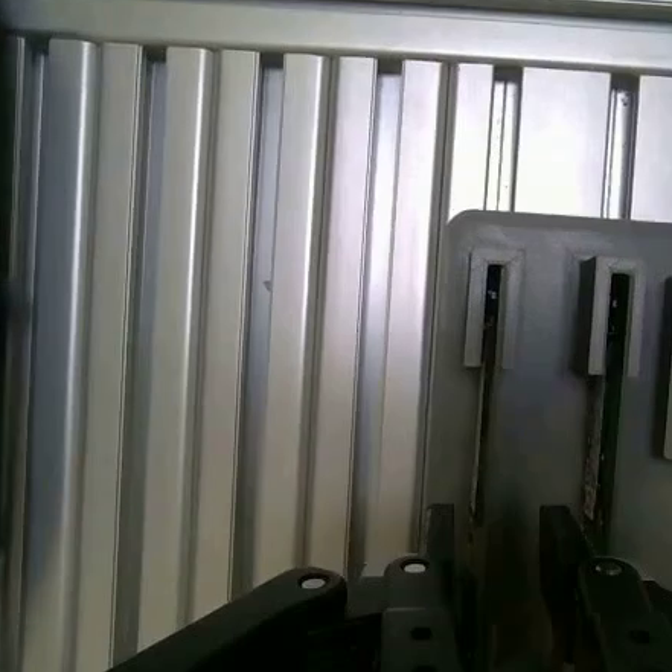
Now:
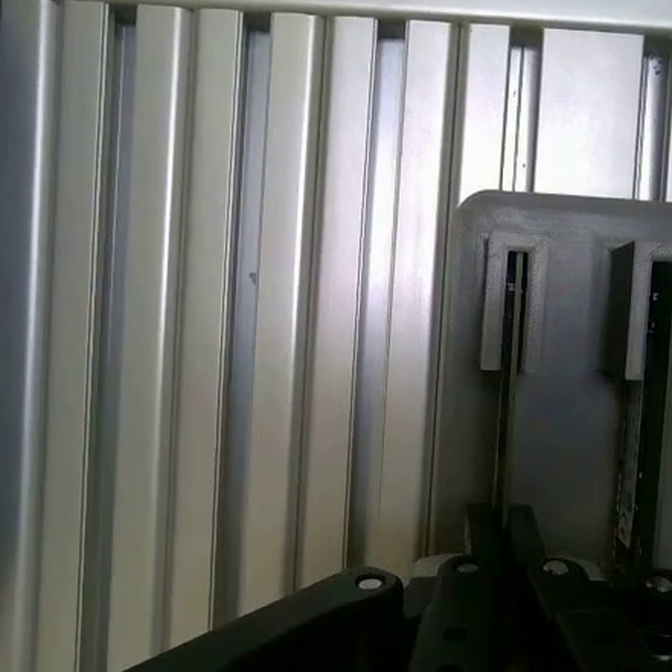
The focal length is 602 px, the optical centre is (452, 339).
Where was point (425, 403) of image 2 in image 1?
[418, 395]
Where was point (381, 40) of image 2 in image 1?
[381, 77]
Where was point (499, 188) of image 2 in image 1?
[483, 206]
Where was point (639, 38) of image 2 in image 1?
[606, 76]
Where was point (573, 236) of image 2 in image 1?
[547, 250]
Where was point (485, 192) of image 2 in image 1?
[470, 212]
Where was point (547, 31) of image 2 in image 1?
[526, 69]
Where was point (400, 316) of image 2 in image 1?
[396, 318]
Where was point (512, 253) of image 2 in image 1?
[491, 266]
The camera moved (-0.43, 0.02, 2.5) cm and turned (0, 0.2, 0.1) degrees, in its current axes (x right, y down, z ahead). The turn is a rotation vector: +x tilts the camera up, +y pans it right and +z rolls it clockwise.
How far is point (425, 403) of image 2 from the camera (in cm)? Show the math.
Match in image 1: (418, 395)
Lens distortion: small
Without the rotation = (418, 395) rotated by (0, -0.2, -0.1) degrees = (416, 395)
Parallax in x = 416 - 425 = -9 px, too small to triangulate
Estimated depth: about 18.0 cm
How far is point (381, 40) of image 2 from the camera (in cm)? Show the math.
Match in image 1: (381, 77)
Lens distortion: small
Without the rotation = (381, 77) rotated by (0, -0.2, -0.1) degrees = (378, 77)
Parallax in y = 77 - 40 = 37 px
Pixels from centre = 77 - 339 = -262 px
Depth = (focal length * move down - pixels from centre * move ahead) / parallax = (602 * 0.02 - (-262) * 2.5) / 37 = (12.04 - (-655)) / 37 = 667.04 / 37 = 18.0 cm
